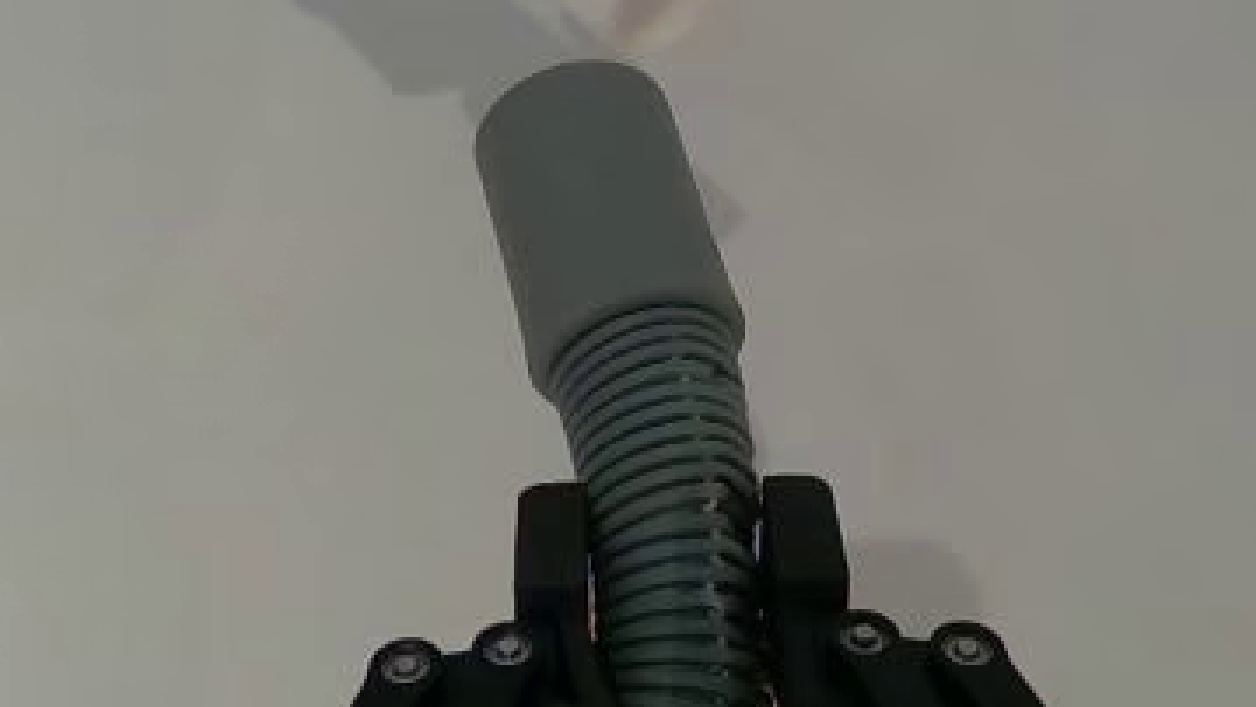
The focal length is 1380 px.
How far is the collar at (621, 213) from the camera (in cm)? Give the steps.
Actual size ≈ 2.7 cm
Opposite edges: (503, 254), (698, 187)
Size in the image = √((698 - 503)² + (254 - 187)²) = 206 px
Distance from the camera = focal length × actual size / size in the image = 1380 × 2.7 / 206 = 18.1 cm
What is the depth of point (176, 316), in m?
0.325
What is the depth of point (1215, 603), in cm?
28.4
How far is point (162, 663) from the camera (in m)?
0.273
